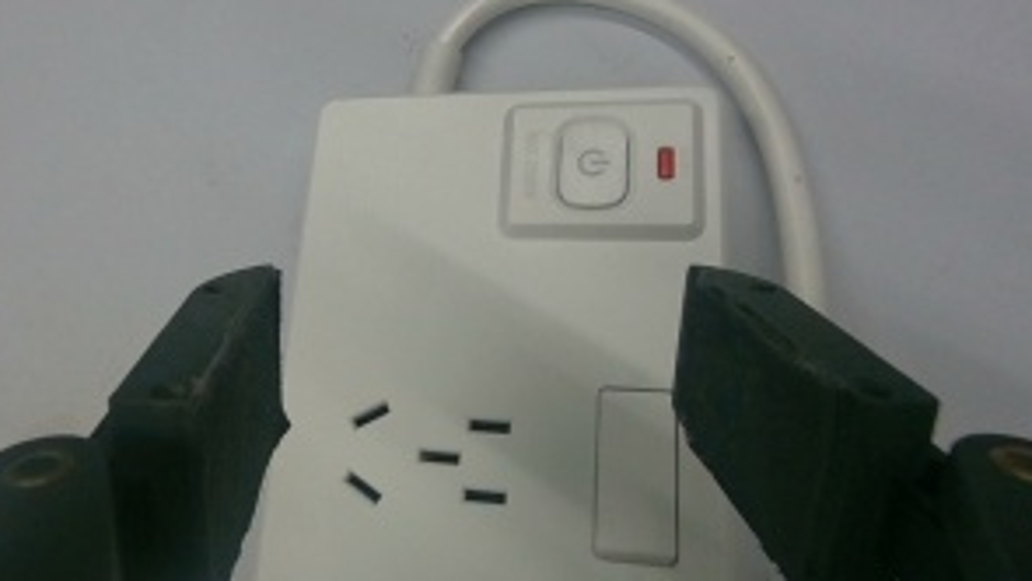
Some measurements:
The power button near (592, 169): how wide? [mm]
13
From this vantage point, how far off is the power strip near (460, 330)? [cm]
14.7
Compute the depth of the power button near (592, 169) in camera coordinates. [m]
0.146
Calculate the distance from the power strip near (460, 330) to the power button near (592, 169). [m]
0.040
